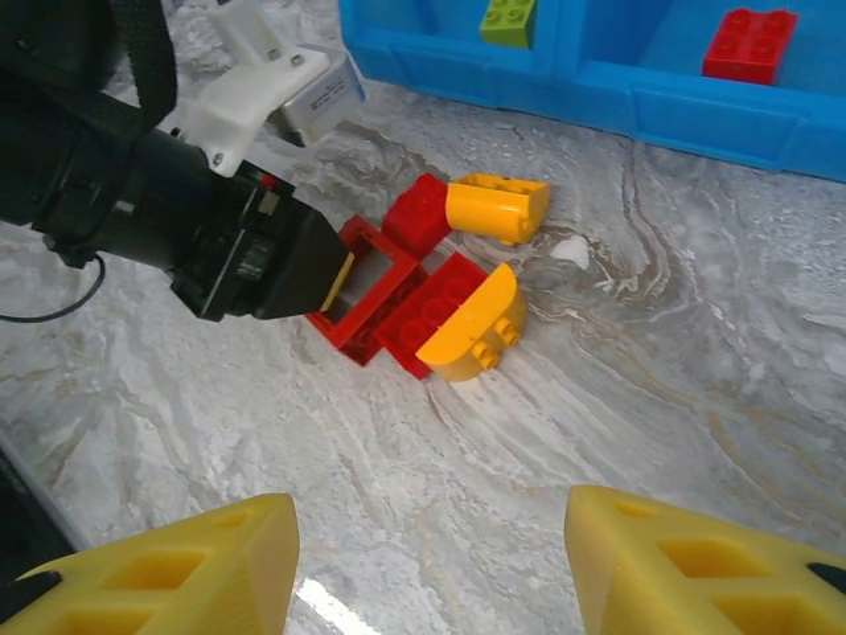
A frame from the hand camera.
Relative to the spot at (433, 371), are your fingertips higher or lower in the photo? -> lower
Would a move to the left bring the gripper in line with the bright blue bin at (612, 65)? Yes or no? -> no
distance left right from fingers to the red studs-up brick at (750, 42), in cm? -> right by 16 cm
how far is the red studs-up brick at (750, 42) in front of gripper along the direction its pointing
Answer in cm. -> approx. 21 cm
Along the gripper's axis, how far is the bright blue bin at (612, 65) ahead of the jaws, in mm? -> approx. 208 mm
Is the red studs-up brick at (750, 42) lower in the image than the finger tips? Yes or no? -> no
